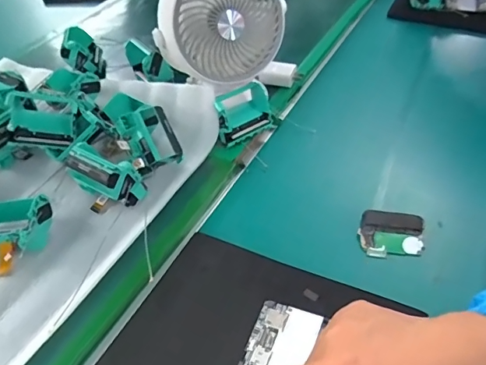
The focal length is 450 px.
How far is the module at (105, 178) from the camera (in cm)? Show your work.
Edges: (65, 158), (146, 192)
True size ≈ 9.2 cm
Size in pixels = √((146 - 65)² + (192 - 158)²) = 88 px
Depth = focal length · true size / size in pixels = 450 · 9.2 / 88 = 47.0 cm
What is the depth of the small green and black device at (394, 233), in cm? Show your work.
Edges: (357, 233), (422, 233)
True size ≈ 6.8 cm
Size in pixels = 422 - 357 = 65 px
Depth = focal length · true size / size in pixels = 450 · 6.8 / 65 = 47.1 cm
